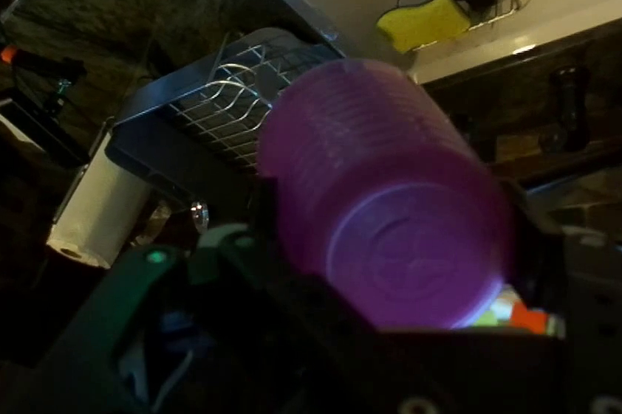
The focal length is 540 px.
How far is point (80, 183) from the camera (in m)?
1.113
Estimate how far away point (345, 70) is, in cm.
17.9
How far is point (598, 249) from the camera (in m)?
0.121
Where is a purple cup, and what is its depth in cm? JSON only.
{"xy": [394, 216], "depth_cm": 13.5}
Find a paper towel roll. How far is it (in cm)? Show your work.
Location: (106, 201)
Endpoints: (74, 189), (134, 223)
Apparent size = sqrt((134 - 74)^2 + (223 - 189)^2) = 69 px
Physical size: about 14.4 cm
Depth = focal length * physical size / apparent size = 540 * 14.4 / 69 = 112.7 cm
